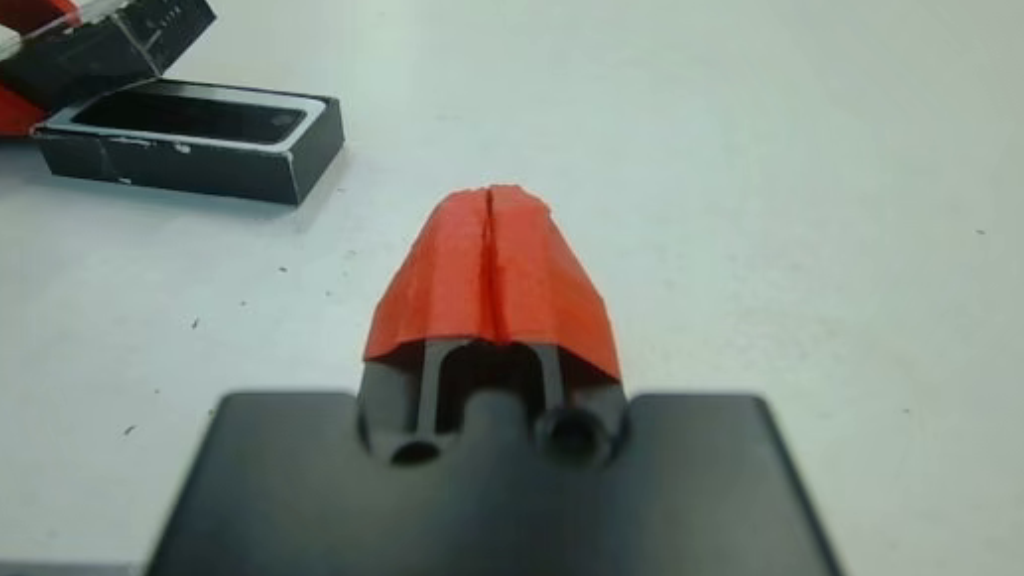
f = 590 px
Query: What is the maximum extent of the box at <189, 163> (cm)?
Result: 10.7 cm.
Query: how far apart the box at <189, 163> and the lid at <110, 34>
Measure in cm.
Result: 5.8 cm.
